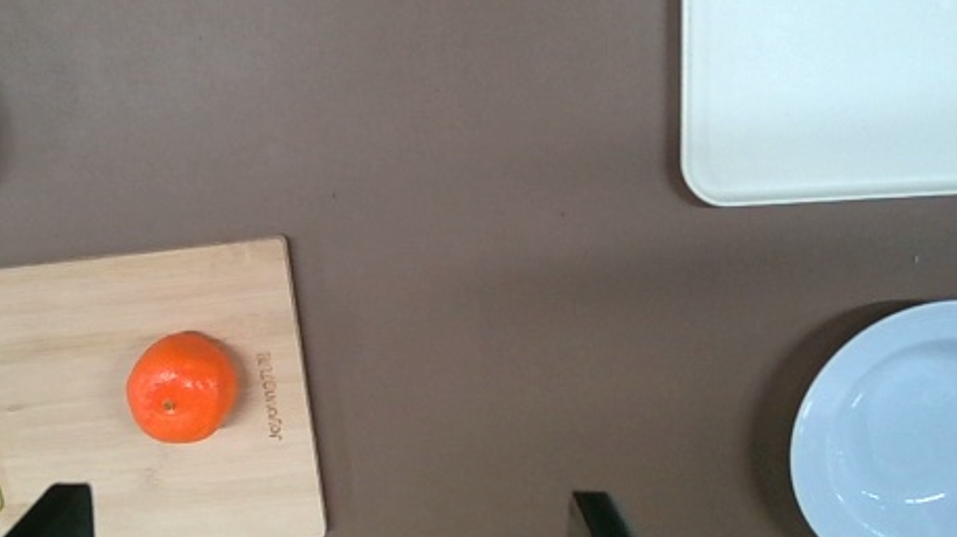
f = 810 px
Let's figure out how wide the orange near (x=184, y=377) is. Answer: 73 mm
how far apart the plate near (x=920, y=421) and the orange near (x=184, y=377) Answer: 547 mm
